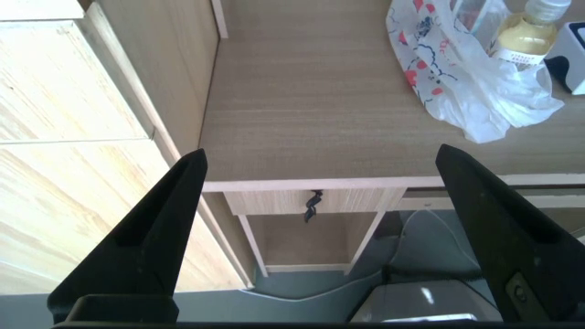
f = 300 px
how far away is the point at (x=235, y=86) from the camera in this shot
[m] ~0.508 m.
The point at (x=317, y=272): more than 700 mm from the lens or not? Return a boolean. True
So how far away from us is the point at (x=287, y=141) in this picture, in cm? ~44.3 cm.
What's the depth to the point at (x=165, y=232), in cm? ~9.4 cm.
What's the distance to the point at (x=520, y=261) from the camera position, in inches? ~3.2 in.
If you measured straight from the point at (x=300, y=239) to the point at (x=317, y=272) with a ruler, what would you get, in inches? ~5.5 in.
